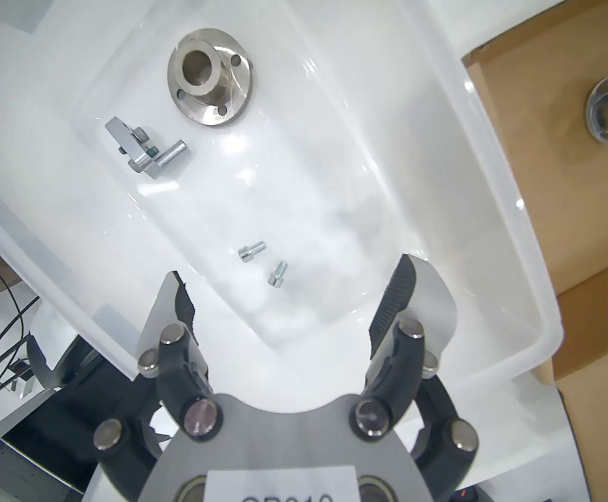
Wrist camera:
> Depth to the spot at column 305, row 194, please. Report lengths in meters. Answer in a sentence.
Seen from the camera, the spot at column 305, row 194 lies at a depth of 0.179m.
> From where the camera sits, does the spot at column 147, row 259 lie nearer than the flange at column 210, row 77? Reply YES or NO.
NO.
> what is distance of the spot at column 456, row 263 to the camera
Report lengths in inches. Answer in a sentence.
The z-distance from the camera to the spot at column 456, row 263 is 7.5in.
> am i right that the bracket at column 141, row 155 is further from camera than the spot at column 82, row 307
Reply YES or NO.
NO.
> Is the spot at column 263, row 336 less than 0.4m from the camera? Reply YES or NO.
YES.
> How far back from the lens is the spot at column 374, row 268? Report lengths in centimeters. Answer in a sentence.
From the viewpoint of this photo, the spot at column 374, row 268 is 19.9cm away.
